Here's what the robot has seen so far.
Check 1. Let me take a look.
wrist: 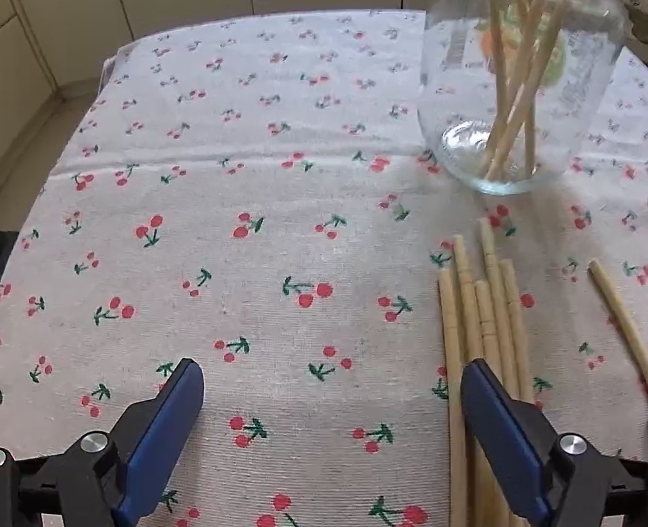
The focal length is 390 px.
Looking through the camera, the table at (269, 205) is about 17 cm away.
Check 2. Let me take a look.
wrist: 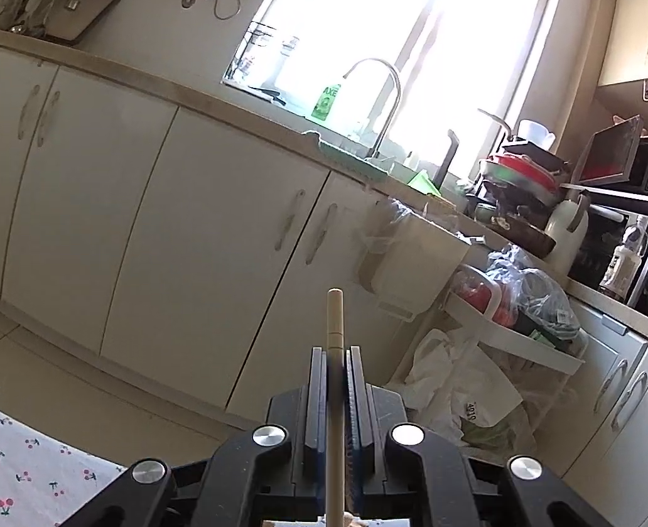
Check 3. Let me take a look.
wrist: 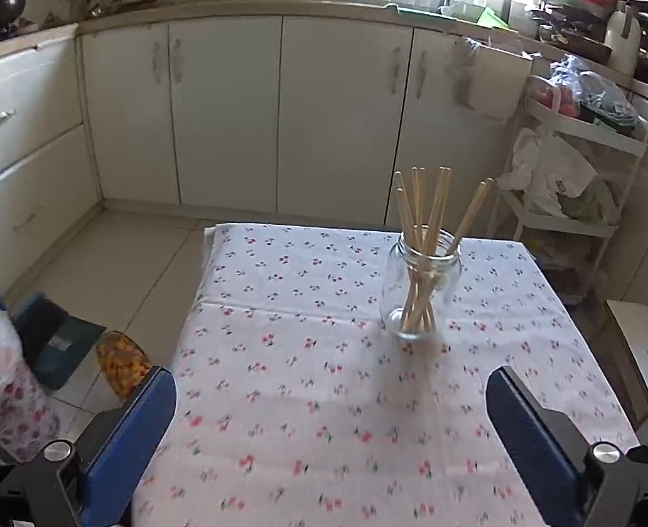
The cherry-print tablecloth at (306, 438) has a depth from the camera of 33 cm.
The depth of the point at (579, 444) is 7 cm.
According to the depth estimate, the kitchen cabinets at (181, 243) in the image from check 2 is 85 cm from the camera.
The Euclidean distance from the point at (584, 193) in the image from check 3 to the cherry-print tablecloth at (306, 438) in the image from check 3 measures 98 cm.
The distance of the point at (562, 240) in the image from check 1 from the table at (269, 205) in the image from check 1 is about 14 cm.
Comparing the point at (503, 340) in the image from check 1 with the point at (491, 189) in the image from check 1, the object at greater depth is the point at (491, 189) in the image from check 1.
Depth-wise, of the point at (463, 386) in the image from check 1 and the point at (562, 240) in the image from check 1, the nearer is the point at (463, 386) in the image from check 1.
